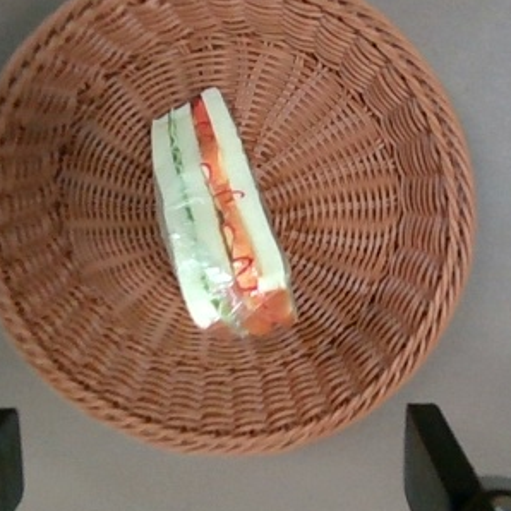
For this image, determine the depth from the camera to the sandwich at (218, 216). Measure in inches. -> 13.5
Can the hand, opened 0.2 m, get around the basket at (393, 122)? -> No
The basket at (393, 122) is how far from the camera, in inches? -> 15.6
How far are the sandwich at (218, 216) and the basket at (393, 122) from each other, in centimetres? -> 12.4
